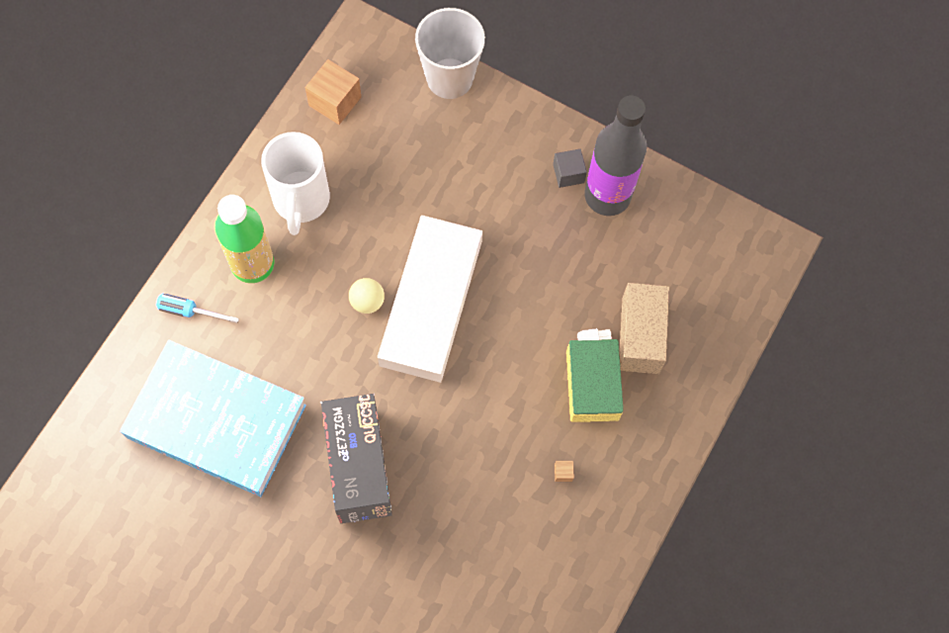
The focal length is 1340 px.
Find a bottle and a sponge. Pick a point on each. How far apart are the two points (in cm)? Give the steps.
Bottle: at (243, 240), depth: about 153.4 cm
Sponge: at (594, 380), depth: about 157.6 cm
Difference across the image: about 43.7 cm
Depth difference = 157.6 - 153.4 = 4.2 cm
Total distance = sqrt(difference across the image^2 + depth difference^2) = sqrt(43.7^2 + 4.2^2) = 43.9 cm
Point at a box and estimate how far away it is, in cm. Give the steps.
Location: (644, 327)
Opposite edges: (641, 372), (646, 284)
Size in pixels = sqrt((646 - 641)^2 + (372 - 284)^2) = 88 px
Physical size: about 10.5 cm
Distance from the camera = focal length * physical size / size in pixels = 1340 * 10.5 / 88 = 159.9 cm
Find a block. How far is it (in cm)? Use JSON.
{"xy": [563, 471], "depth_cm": 156.0}
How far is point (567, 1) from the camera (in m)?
2.78
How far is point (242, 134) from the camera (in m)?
2.67
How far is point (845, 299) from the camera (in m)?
2.57
